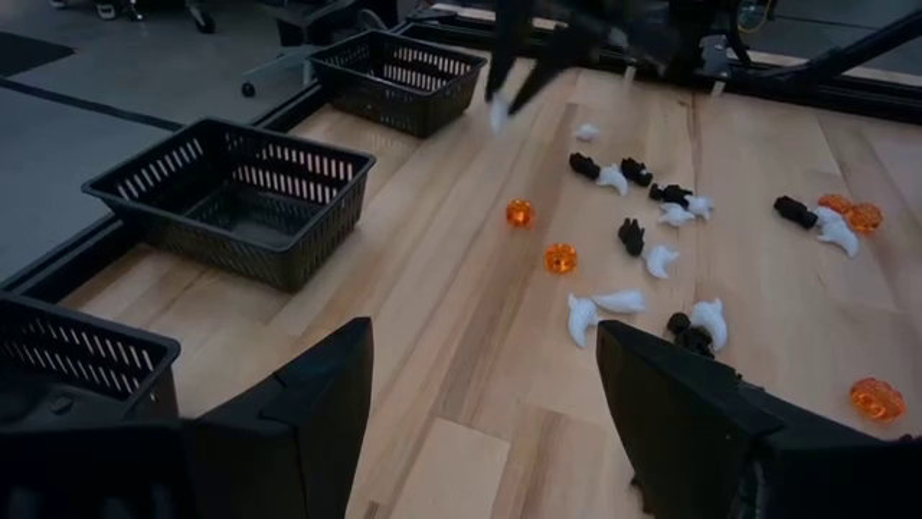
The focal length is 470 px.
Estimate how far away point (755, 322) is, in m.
0.305
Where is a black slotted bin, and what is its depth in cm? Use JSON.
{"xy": [238, 195], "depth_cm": 37.9}
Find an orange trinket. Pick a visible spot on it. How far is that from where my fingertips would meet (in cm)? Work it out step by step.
Where the fingertips would meet: at (507, 345), depth: about 11.0 cm
Orange trinket: at (879, 402), depth: about 25.8 cm
Forward = object depth - fingertip depth = 25.8 - 11.0 = 14.8 cm
Right of the fingertips: about 22.2 cm
Down from the fingertips: about 5.9 cm
Straight-line distance = sqrt(forward^2 + right^2 + down^2) = sqrt(14.8^2 + 22.2^2 + 5.9^2) = 27.3 cm
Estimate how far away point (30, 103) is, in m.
2.212
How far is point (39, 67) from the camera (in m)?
2.512
